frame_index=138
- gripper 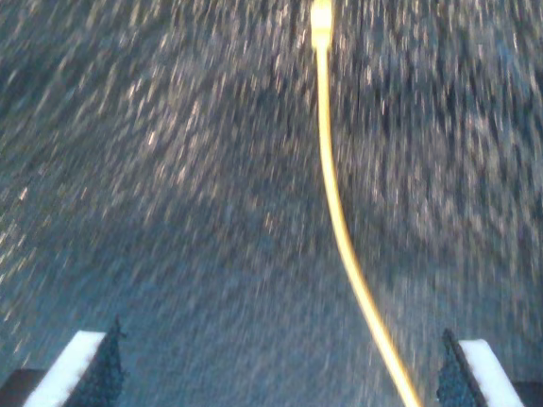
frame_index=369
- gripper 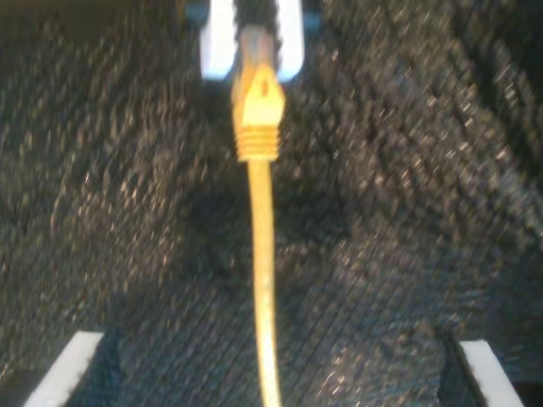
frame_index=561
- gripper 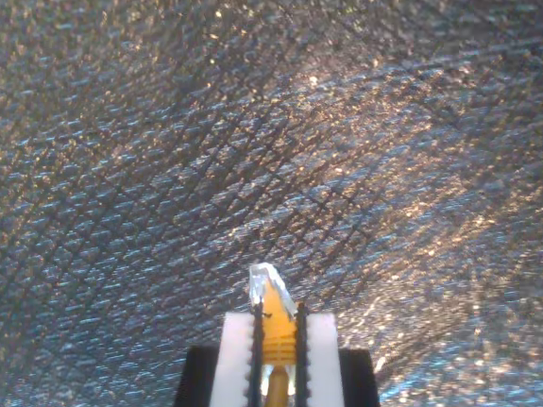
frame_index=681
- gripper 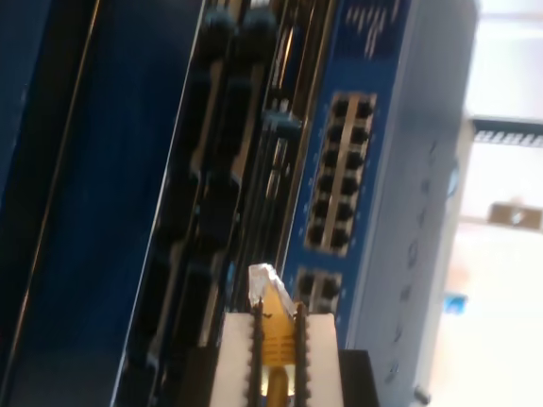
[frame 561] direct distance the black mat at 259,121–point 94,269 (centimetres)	10.4
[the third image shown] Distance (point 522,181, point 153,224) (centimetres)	16.9
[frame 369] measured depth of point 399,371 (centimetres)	40.0
